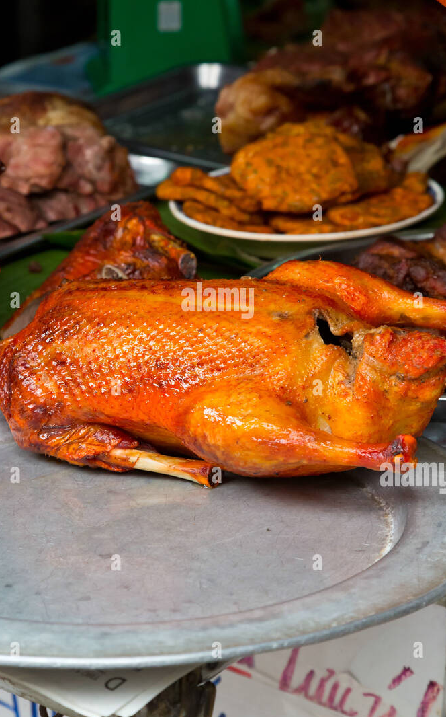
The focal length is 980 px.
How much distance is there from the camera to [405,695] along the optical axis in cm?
190

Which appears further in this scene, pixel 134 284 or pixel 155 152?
pixel 155 152

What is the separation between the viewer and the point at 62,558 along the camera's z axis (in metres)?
1.48

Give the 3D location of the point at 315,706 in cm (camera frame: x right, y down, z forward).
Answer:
(18, 69, 195)

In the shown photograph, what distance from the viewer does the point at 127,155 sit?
3.27 metres

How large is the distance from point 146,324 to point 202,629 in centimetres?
54

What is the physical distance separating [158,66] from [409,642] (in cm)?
343

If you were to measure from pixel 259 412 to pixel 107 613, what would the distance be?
37 cm

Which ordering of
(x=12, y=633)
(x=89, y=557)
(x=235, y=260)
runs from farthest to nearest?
(x=235, y=260), (x=89, y=557), (x=12, y=633)

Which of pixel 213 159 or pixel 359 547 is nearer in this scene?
pixel 359 547

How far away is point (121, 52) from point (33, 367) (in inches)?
129

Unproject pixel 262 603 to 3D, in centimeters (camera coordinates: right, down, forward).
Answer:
(6, 34, 136)

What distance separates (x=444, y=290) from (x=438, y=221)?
3.19 feet

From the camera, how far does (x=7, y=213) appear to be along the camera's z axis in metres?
2.90

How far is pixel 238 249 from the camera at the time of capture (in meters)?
2.63

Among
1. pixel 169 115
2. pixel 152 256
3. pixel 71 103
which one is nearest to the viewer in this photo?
pixel 152 256

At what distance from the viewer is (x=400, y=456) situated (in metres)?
1.40

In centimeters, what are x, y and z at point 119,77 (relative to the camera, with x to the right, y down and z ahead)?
(-49, -135, 464)

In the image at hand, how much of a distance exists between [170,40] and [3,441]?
10.8ft

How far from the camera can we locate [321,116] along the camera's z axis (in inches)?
130

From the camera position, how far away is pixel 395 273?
6.73ft

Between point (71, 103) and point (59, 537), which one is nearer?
point (59, 537)

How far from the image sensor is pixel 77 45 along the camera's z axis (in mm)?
5319
